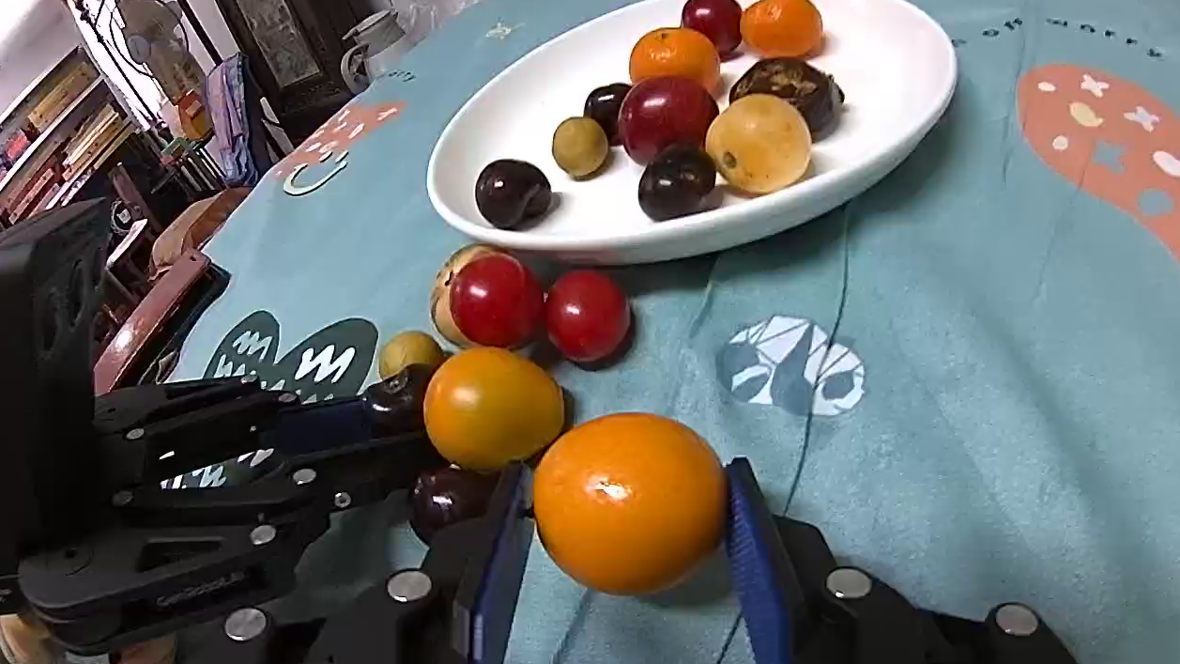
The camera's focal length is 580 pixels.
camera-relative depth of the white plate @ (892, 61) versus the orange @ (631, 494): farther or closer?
farther
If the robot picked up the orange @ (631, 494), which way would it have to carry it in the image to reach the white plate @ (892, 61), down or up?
up
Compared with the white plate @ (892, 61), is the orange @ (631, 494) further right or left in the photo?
left
